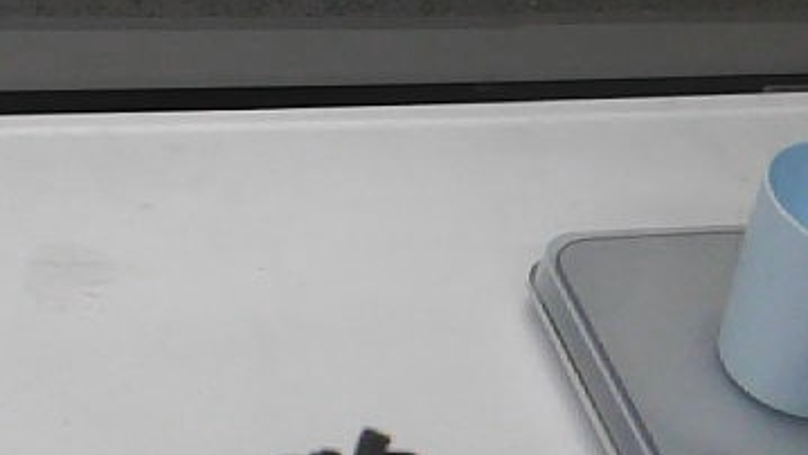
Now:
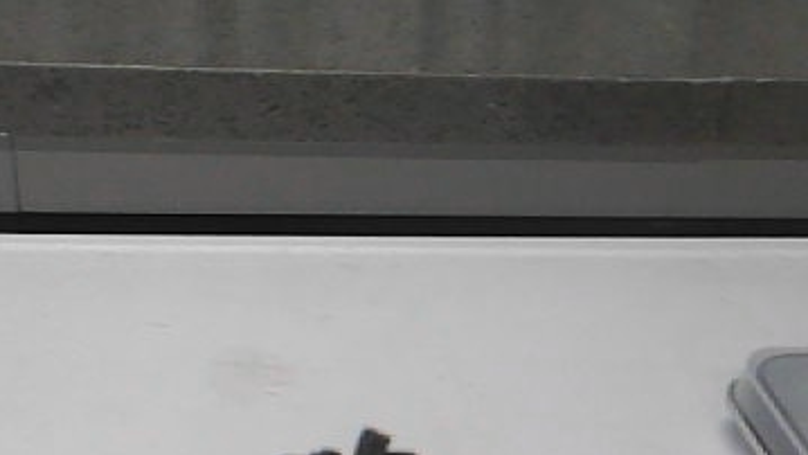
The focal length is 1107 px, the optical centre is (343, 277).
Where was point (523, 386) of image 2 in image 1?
[341, 272]
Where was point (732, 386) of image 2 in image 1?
[533, 269]
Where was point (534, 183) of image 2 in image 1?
[360, 52]
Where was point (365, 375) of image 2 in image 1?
[186, 267]
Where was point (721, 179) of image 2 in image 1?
[543, 43]
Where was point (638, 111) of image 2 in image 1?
out of view
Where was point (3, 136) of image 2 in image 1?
out of view
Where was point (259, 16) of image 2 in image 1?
out of view
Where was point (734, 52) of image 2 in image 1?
out of view
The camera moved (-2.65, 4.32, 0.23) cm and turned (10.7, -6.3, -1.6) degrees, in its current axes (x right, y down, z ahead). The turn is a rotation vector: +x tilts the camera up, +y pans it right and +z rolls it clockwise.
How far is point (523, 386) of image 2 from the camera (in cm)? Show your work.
In image 1: (341, 272)
Lens distortion: small
Corrected for the turn = (341, 272) rotated by (-10.7, 6.3, 1.6) degrees = (462, 483)
Parallax in y = 483 − 386 = 97 px
Pixels from centre = 483 − 277 = 206 px
Depth = (focal length × move down − pixels from centre × move ahead) / parallax = (1107 × 4.32 − 206 × 0.23) / 97 = (4782.24 − 47.38) / 97 = 4734.86 / 97 = 48.8 cm
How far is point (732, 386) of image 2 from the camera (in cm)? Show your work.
In image 1: (533, 269)
Lens distortion: small
Corrected for the turn = (533, 269) rotated by (-10.7, 6.3, 1.6) degrees = (663, 488)
Parallax in y = 488 − 386 = 102 px
Pixels from centre = 488 − 277 = 211 px
Depth = (focal length × move down − pixels from centre × move ahead) / parallax = (1107 × 4.32 − 211 × 0.23) / 102 = (4782.24 − 48.53) / 102 = 4733.71 / 102 = 46.4 cm
